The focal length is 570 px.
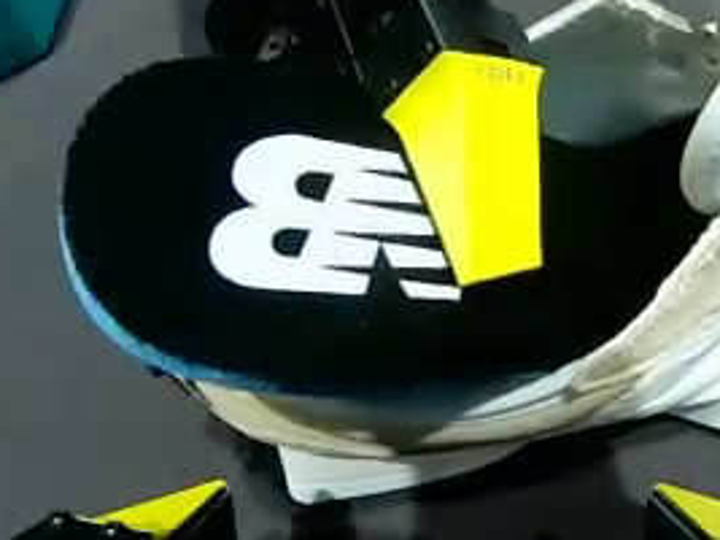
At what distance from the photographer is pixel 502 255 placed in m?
0.094

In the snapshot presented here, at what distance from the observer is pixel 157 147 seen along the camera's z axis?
7.8 cm

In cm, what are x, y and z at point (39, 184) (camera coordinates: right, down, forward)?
(-17.3, -4.5, 26.7)

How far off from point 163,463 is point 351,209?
15.2cm

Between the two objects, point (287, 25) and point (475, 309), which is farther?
point (287, 25)

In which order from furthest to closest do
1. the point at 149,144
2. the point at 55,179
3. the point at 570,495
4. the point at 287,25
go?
the point at 55,179 → the point at 570,495 → the point at 287,25 → the point at 149,144

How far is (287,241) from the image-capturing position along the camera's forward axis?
0.082 metres

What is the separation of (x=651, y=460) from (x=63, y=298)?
0.812 ft

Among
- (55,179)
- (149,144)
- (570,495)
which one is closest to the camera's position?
(149,144)

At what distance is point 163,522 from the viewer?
8.3 cm

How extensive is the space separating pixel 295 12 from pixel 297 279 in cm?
7.9

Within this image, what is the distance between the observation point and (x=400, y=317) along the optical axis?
0.282 ft

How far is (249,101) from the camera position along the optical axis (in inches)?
3.49

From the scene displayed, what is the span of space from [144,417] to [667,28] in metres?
0.212

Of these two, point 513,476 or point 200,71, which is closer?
point 200,71

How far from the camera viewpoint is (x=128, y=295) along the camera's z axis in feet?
0.221

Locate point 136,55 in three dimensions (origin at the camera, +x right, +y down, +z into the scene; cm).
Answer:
(-13.3, -12.2, 29.7)

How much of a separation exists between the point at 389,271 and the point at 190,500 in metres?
0.054

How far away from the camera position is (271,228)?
0.081 metres

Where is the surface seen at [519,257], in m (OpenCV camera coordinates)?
(0.027, -0.002, 0.095)

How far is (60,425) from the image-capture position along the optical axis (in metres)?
0.209

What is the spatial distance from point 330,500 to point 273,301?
0.126 metres
